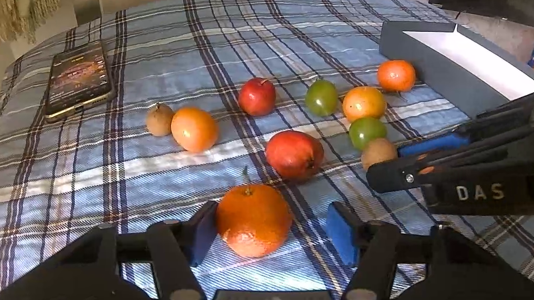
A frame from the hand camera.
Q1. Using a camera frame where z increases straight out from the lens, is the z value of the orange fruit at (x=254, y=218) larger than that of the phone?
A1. No

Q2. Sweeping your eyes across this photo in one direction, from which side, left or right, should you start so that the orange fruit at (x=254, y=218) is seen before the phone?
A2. Right

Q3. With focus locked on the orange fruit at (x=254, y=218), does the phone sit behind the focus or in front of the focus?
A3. Behind the focus

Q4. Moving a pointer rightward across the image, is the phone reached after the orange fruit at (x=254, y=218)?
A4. No

